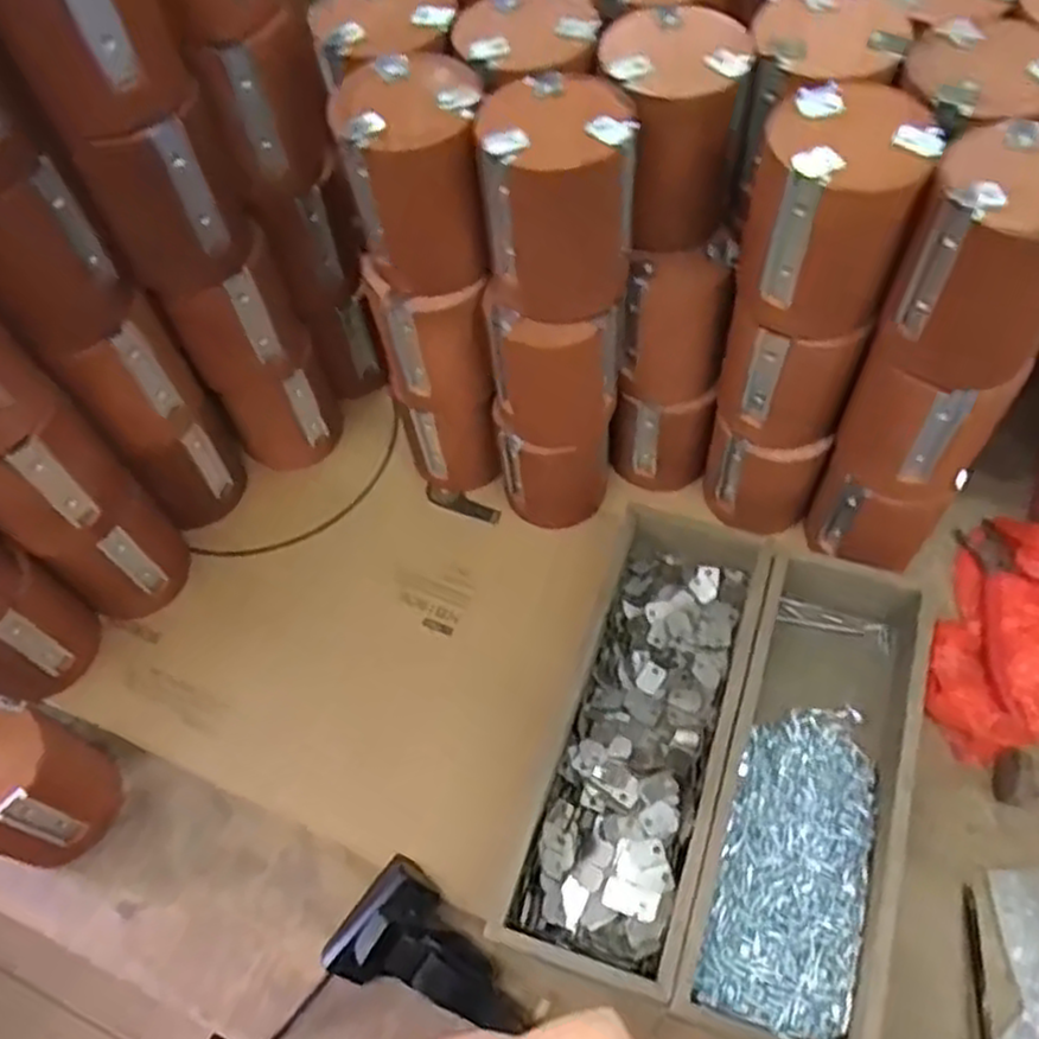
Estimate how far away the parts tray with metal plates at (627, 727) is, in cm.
55.0
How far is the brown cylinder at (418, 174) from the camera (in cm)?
49.1
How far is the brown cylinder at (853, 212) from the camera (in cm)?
45.0
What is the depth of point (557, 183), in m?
0.434
